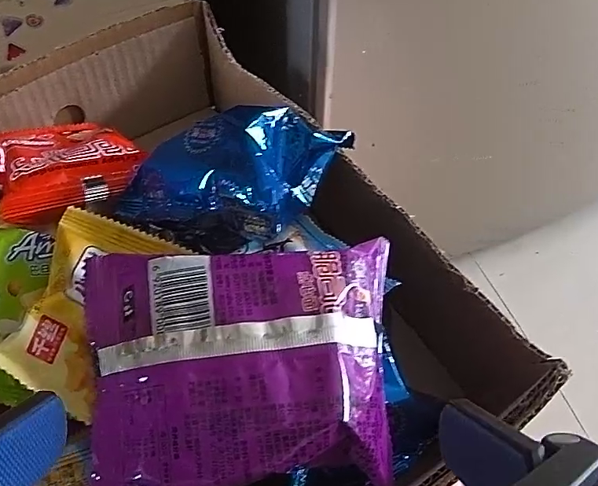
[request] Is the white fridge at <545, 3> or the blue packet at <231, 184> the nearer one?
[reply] the blue packet
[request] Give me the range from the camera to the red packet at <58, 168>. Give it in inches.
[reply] approx. 9.8 inches
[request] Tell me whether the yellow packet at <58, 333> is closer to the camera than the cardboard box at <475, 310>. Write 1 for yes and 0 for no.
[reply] 1
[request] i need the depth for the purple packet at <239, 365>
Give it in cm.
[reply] approx. 17.4 centimeters
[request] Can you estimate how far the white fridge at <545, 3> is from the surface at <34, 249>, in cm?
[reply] approx. 39.2 centimeters
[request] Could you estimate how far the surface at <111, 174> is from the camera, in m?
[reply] approx. 0.262 meters
